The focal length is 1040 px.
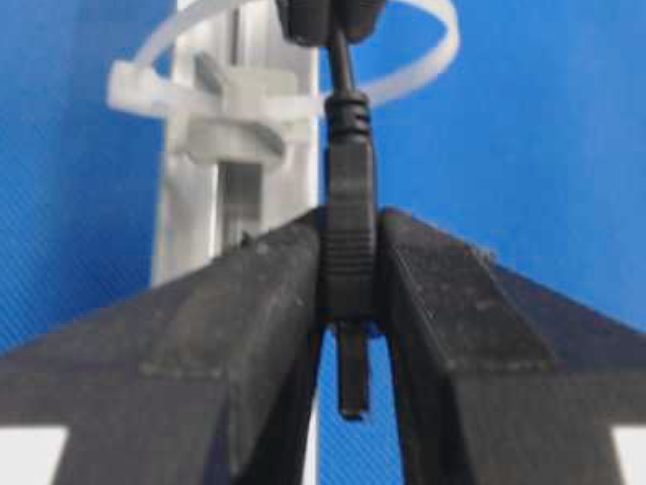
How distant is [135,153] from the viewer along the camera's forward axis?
223mm

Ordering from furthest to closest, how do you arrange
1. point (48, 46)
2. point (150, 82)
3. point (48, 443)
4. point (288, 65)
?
1. point (48, 46)
2. point (288, 65)
3. point (150, 82)
4. point (48, 443)

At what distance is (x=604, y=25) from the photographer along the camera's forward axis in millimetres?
257

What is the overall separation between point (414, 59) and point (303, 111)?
0.057m

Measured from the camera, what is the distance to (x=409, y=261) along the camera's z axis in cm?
11.8

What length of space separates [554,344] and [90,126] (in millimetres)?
160

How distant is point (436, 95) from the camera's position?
9.45 inches

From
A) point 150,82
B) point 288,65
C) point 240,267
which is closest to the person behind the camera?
point 240,267

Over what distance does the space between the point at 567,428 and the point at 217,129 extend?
5.24 inches

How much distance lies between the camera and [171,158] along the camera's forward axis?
0.634 ft

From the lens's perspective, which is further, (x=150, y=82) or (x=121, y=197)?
(x=121, y=197)

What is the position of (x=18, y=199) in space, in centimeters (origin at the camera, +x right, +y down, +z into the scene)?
(-6.3, -0.9, 21.4)

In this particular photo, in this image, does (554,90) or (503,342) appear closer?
(503,342)

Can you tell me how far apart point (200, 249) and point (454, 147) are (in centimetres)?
7.4

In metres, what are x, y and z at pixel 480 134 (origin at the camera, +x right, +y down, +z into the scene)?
(0.036, -0.025, 0.237)

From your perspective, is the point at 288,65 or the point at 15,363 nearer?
the point at 15,363

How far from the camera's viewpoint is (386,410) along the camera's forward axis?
0.205 m

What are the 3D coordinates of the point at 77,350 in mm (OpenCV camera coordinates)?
(-19, 8, 81)

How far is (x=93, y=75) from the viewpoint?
0.229 m

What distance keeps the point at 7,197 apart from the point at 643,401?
168 mm

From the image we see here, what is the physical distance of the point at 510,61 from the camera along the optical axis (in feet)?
0.812

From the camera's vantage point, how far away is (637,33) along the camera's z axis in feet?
0.843
